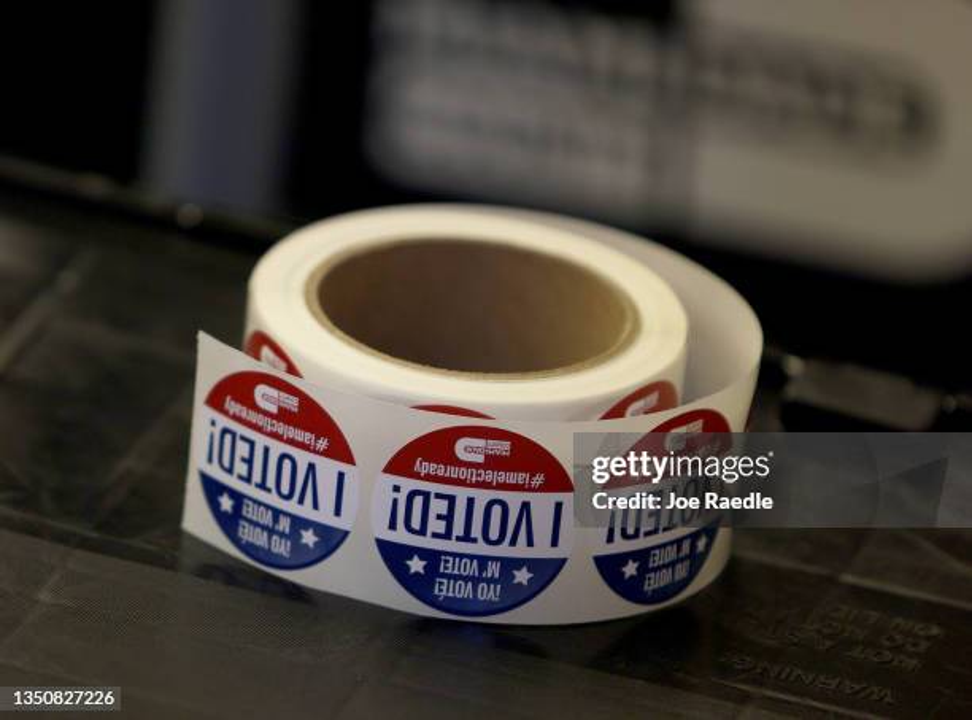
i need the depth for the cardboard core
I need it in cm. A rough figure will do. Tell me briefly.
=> 70 cm, roughly.
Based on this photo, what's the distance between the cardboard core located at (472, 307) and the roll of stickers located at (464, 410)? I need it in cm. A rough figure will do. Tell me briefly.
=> Straight line: 9 cm.
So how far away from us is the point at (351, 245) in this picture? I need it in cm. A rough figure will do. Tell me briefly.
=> 68 cm.
